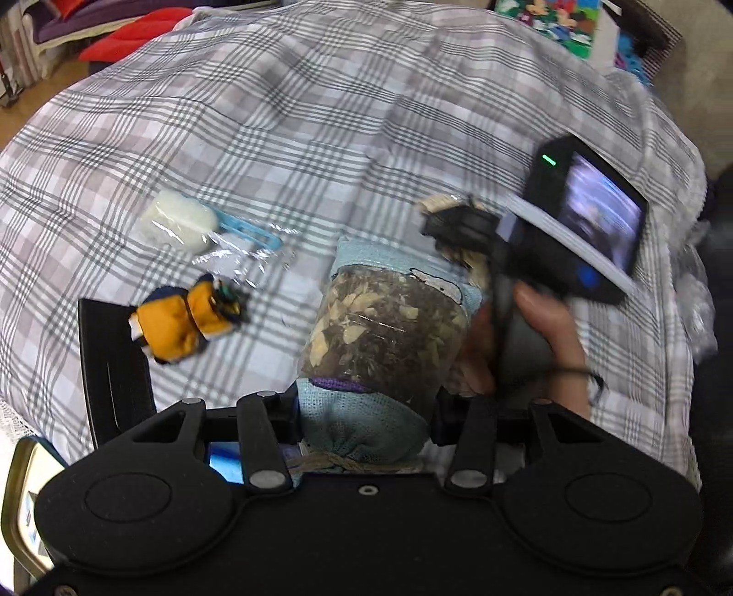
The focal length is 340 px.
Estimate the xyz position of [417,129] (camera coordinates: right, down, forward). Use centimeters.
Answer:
(6.1, -22.6, 41.2)

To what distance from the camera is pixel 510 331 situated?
0.163m

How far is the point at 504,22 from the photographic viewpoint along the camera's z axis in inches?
18.14

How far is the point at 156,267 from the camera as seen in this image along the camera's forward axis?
0.285 metres

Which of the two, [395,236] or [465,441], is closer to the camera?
[465,441]

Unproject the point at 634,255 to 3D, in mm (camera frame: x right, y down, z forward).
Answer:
(132, -23, 134)

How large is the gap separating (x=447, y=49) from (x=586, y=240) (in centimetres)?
51.4

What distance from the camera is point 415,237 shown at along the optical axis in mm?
332

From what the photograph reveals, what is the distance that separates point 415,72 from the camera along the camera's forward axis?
17.20 inches

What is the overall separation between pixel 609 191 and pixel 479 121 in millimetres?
405

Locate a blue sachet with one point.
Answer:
(385, 339)

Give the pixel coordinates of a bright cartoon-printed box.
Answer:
(555, 20)

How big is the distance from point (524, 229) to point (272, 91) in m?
0.401

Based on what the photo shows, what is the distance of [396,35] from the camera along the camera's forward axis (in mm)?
439

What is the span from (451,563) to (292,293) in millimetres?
268

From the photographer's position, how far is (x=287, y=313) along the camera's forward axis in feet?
0.934

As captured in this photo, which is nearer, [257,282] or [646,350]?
[257,282]

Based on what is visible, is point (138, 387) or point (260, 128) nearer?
point (138, 387)

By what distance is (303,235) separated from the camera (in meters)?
0.318
